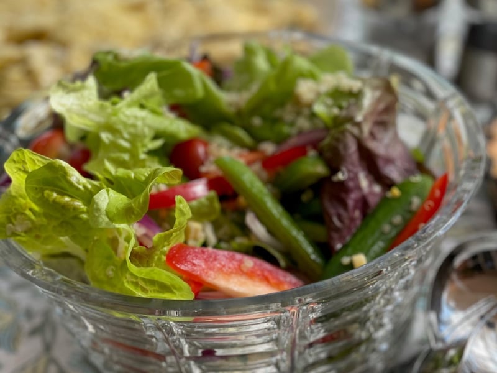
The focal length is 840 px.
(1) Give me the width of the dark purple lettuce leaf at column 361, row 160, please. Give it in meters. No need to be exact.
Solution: 0.05 meters.
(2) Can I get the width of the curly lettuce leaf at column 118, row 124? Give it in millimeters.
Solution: 69 millimeters.
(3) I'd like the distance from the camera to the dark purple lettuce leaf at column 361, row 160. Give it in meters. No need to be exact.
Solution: 0.40 meters.
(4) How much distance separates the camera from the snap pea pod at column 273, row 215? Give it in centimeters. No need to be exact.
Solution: 38 centimeters.
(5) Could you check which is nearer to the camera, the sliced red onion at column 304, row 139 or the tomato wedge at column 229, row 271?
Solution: The tomato wedge.
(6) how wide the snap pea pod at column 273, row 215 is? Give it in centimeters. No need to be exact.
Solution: 1 centimeter.
